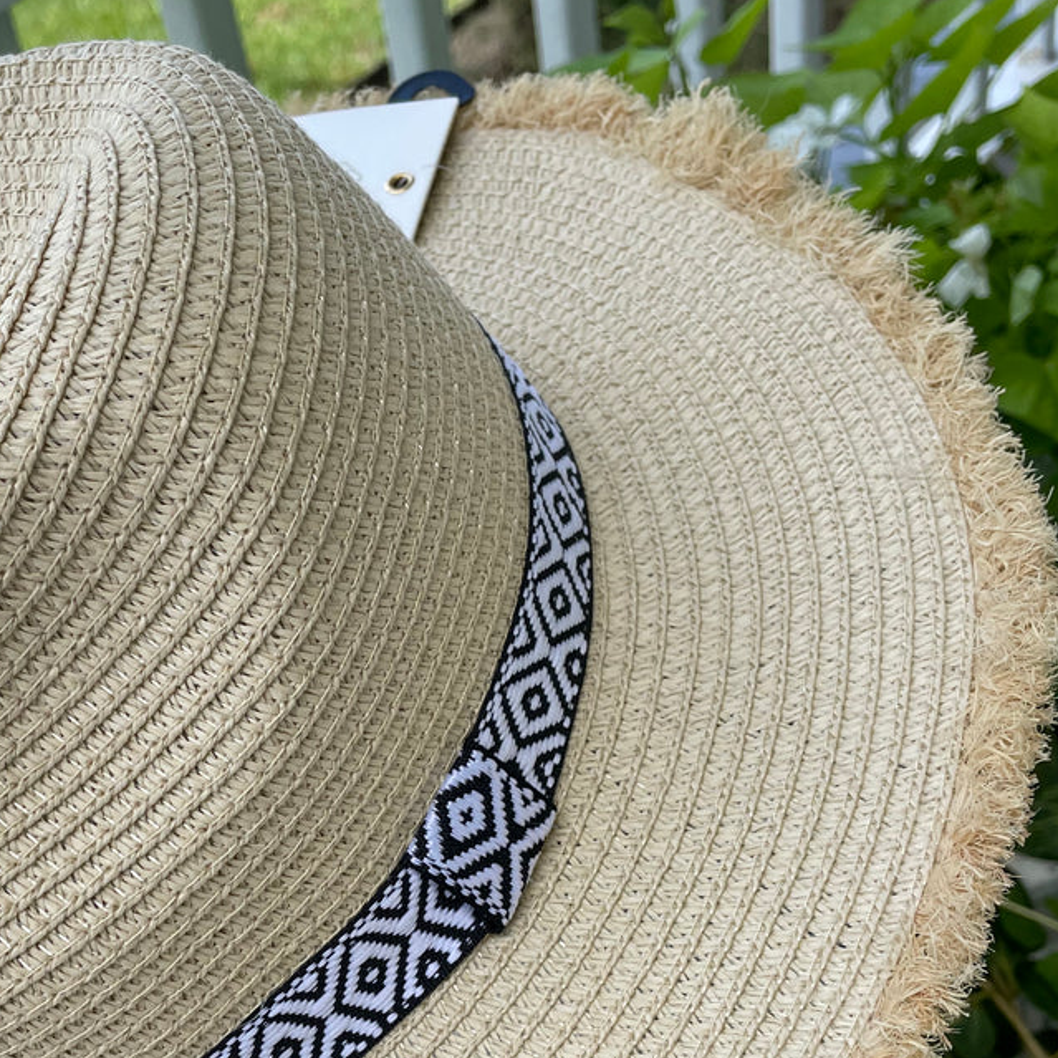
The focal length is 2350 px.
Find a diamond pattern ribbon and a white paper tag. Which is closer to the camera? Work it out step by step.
Diamond pattern ribbon: at (389, 924), depth ≈ 47.7 cm
White paper tag: at (388, 149), depth ≈ 63.8 cm
Depths: 47.7 < 63.8
Answer: diamond pattern ribbon
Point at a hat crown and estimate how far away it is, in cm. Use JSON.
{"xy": [32, 596], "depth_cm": 42.4}
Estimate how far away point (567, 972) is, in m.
0.486
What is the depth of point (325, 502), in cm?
44.4
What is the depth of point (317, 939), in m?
0.470
